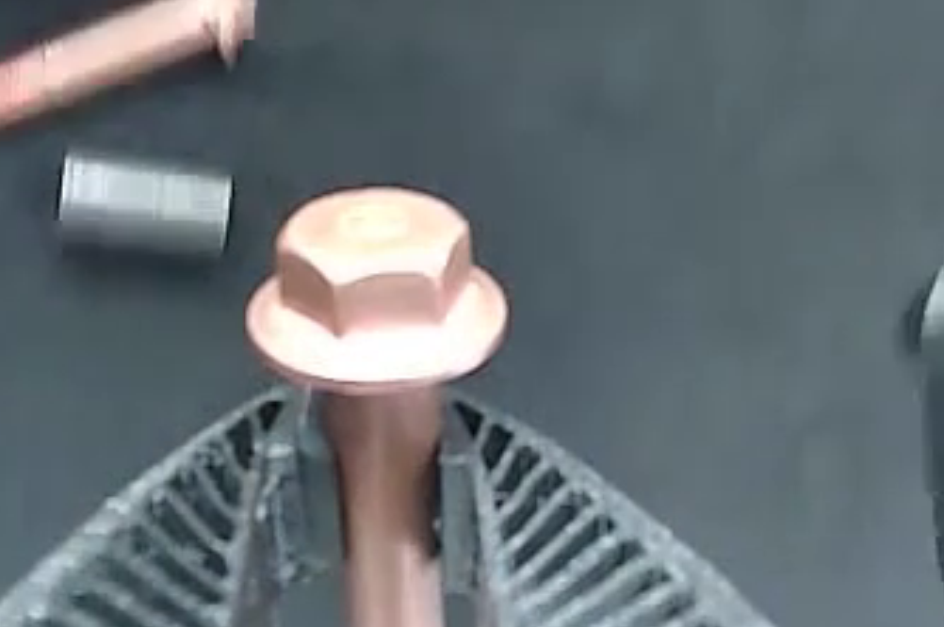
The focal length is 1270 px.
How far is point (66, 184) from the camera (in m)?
0.278
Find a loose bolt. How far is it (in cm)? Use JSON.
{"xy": [77, 66], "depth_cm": 28.2}
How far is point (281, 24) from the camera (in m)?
0.294
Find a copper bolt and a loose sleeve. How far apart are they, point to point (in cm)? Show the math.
Copper bolt: at (374, 549), depth ~ 13.0 cm
Loose sleeve: at (148, 207), depth ~ 28.3 cm
Gap across the image ~ 7.9 cm
Depth gap = 28.3 - 13.0 = 15.3 cm
Distance = sqrt(gap across the image**2 + depth gap**2) = sqrt(7.9**2 + 15.3**2) = 17.2 cm
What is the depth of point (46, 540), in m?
0.276
